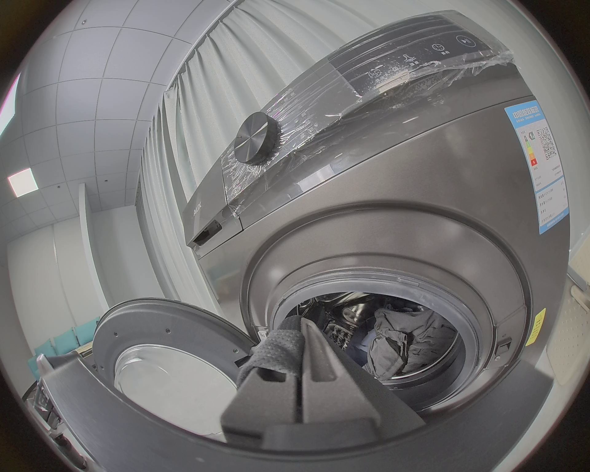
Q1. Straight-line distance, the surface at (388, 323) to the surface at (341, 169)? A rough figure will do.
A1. around 15in

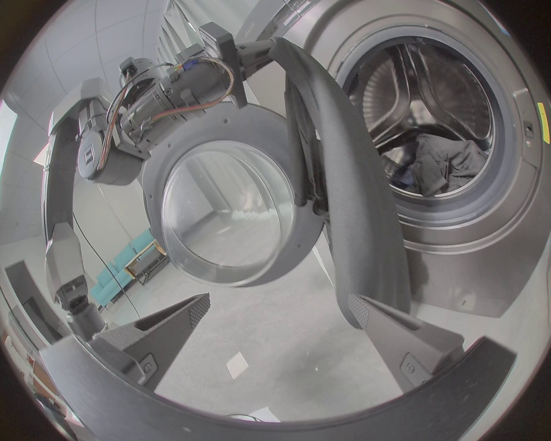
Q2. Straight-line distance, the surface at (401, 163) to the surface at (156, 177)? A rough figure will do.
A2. around 28in

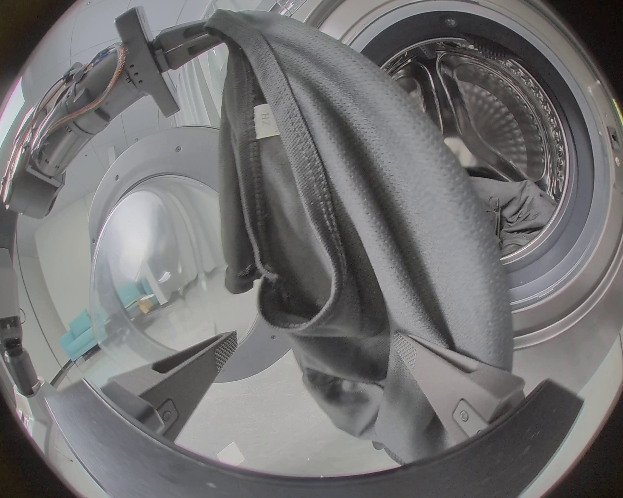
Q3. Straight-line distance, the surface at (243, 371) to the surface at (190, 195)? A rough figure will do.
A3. around 12in

